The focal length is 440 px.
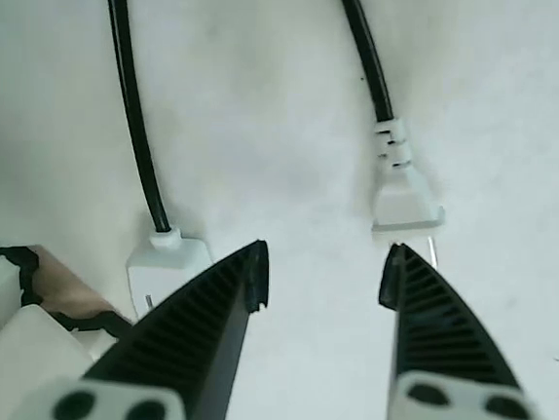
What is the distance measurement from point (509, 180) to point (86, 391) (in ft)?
0.442

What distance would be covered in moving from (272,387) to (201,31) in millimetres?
166

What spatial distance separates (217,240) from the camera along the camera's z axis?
0.180 metres

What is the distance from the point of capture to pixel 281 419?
0.232m

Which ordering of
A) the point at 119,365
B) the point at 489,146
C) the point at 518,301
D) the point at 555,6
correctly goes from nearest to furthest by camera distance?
the point at 119,365, the point at 555,6, the point at 489,146, the point at 518,301

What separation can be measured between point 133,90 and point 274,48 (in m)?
0.052

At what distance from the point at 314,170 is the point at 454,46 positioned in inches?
2.32

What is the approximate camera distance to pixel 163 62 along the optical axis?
14.6 cm

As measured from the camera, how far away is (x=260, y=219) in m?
0.170

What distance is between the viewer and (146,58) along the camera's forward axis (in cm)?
14.7

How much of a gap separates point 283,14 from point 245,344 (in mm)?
145

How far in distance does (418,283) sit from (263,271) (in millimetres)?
45

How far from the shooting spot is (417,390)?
7.3cm

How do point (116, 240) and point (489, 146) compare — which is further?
point (116, 240)

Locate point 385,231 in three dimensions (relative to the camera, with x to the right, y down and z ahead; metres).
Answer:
(0.039, 0.008, 0.160)

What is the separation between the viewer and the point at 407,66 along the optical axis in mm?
132

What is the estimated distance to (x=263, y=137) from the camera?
0.153 m

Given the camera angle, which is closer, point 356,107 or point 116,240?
point 356,107

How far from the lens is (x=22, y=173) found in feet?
0.593

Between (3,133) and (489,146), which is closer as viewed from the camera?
(489,146)

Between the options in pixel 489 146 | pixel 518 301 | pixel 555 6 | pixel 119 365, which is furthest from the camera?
pixel 518 301

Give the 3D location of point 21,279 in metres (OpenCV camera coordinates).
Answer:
(-0.118, 0.032, 0.207)

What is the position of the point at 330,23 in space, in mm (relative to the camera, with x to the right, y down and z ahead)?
(15, -55, 130)
